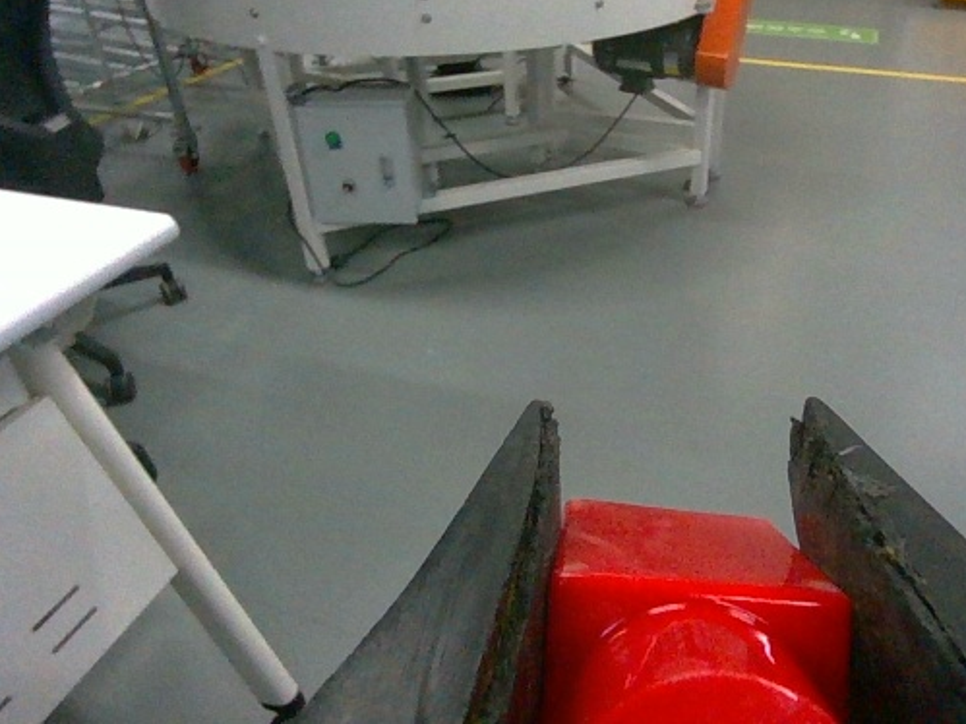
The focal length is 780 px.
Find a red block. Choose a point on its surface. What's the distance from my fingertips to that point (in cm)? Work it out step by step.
Where the fingertips would meet: at (665, 454), depth ≈ 10.1 cm
Red block: at (694, 585), depth ≈ 7.4 cm
Ahead = object depth - fingertip depth = 7.4 - 10.1 = -2.7 cm
Right of the fingertips ≈ 0.0 cm
Down from the fingertips ≈ 0.7 cm
Total distance = √(ahead² + right² + down²) = √((-2.7)² + 0.0² + 0.7²) = 2.8 cm
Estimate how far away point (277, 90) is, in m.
1.75
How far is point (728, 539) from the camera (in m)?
0.08
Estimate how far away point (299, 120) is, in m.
1.79
